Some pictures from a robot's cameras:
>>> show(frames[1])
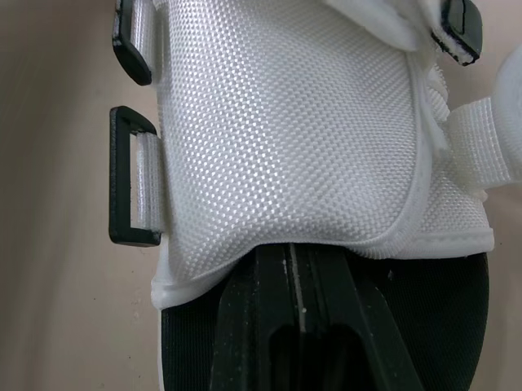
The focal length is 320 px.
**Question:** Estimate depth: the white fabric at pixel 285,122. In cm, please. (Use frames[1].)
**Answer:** About 7.1 cm

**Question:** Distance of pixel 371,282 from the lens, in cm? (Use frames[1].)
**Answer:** About 6.5 cm

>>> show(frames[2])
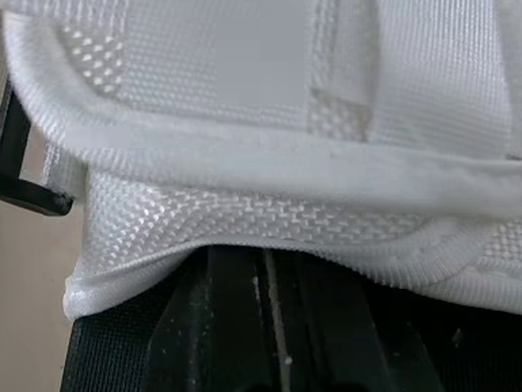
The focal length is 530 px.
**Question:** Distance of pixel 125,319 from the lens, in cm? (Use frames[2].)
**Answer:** About 8.3 cm

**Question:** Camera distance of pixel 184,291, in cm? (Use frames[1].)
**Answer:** About 7.7 cm

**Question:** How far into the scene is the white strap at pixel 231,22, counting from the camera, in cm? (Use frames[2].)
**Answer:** About 5.9 cm

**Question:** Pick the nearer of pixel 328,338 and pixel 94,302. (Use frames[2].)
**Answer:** Pixel 328,338

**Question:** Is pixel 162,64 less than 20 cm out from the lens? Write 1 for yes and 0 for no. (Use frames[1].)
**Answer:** 1

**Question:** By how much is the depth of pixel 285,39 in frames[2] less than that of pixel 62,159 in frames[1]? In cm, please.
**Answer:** 8.6 cm

